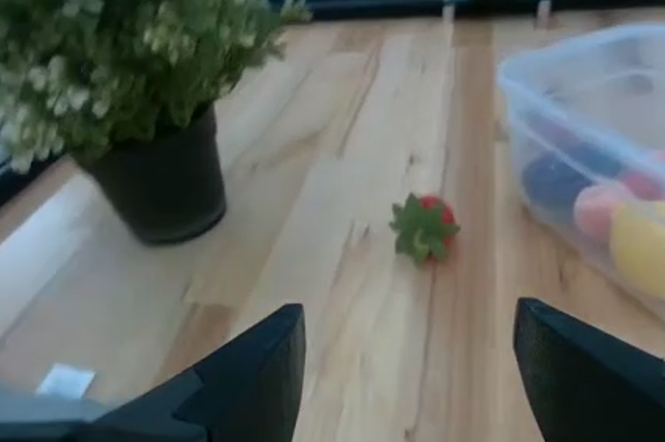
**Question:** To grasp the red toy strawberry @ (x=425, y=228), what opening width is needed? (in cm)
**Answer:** It's about 3.2 centimeters across.

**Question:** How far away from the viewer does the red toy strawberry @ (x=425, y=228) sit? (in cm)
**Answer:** The red toy strawberry @ (x=425, y=228) sits about 27.2 centimeters away.

